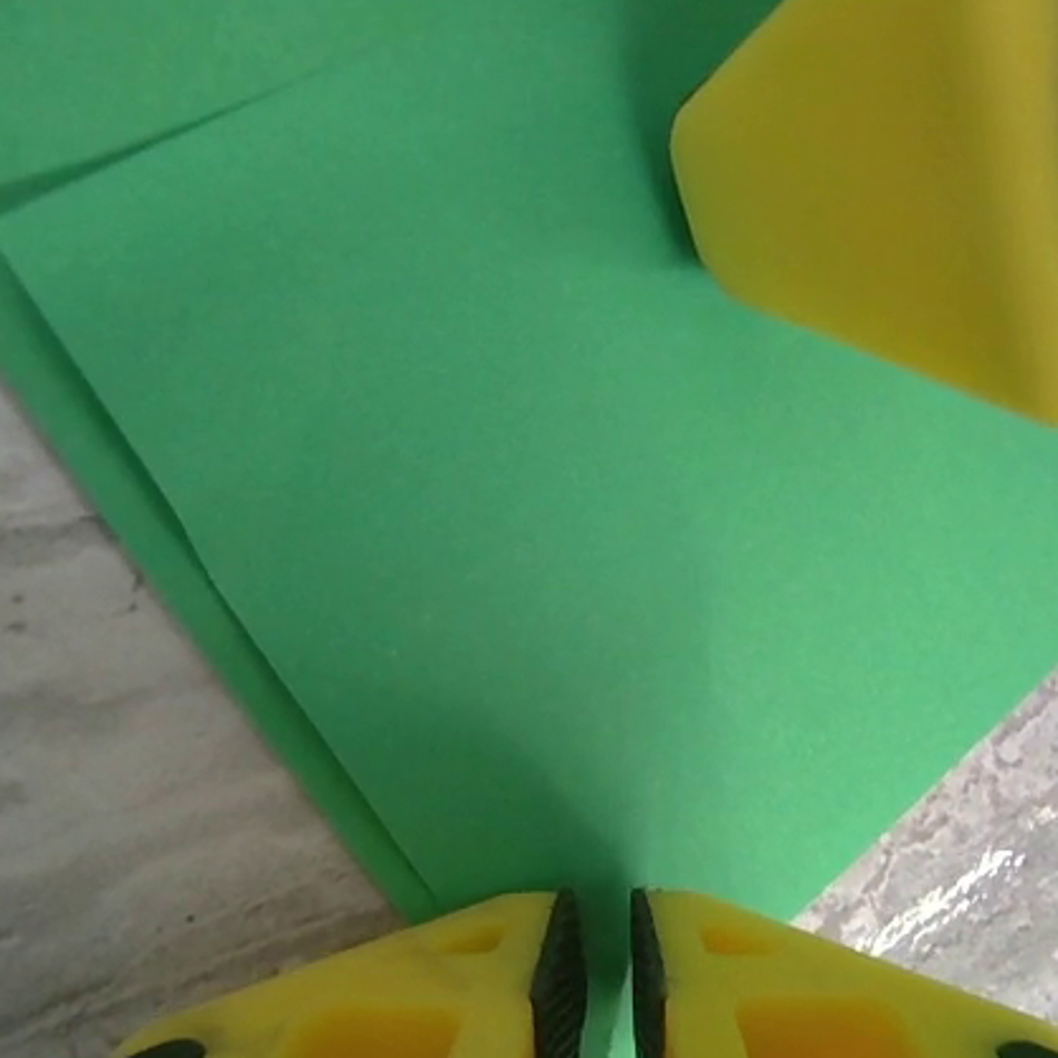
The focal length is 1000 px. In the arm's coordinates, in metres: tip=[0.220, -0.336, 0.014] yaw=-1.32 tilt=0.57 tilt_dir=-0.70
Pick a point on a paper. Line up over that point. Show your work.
Paper: pixel (522, 545)
Going straight down, the gripper lands at: (590, 936)
Error right in the picture ≈ -0.007 m
Error up in the picture ≈ 0.038 m
Picture right, in the arm's axes = (cos(yaw), sin(yaw)) = (cos(-1.32), sin(-1.32)) = (0.248, -0.969)
Picture up, in the arm's axes = (-sin(yaw), cos(yaw)) = (0.969, 0.248)
Move = error right * picture right + error up * picture up = -0.007 * (0.248, -0.969) + 0.038 * (0.969, 0.248) = (0.035, 0.016) m
Goal = tip + move = (0.220, -0.336) + (0.035, 0.016) = (0.255, -0.320) m
Distance to move = sqrt(0.035^2 + 0.016^2) = 0.038 m
Already lined up (within 0.02 m)? 0.038 >= 0.02, so no
